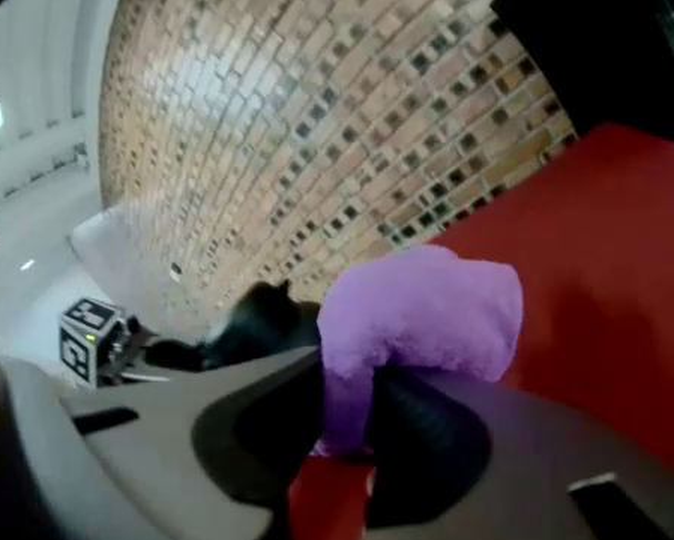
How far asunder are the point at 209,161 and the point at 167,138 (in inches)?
11.82

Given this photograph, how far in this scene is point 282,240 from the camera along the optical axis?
3.198ft

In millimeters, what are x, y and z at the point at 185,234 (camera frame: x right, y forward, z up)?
(-933, 1236, 191)

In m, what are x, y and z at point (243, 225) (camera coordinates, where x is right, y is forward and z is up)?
(-0.436, 0.998, 0.198)

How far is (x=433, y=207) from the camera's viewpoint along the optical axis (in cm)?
65.9

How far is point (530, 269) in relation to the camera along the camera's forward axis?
227 millimetres

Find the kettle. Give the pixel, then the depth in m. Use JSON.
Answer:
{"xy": [263, 317], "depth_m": 0.189}

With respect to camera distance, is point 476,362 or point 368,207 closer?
point 476,362

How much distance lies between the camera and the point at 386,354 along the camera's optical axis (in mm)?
86

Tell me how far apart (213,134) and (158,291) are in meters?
2.206

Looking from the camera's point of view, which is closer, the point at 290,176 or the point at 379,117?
the point at 379,117

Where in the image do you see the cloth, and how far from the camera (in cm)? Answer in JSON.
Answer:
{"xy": [422, 317], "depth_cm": 8.8}

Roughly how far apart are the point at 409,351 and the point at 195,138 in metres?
1.094

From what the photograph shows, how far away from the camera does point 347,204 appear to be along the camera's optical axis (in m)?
0.756

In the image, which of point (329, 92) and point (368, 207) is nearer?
point (329, 92)

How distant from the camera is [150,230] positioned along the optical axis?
139.7 centimetres

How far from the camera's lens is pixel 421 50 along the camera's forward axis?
382 millimetres

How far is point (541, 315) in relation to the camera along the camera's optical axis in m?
0.185

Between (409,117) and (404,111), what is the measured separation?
0.021m
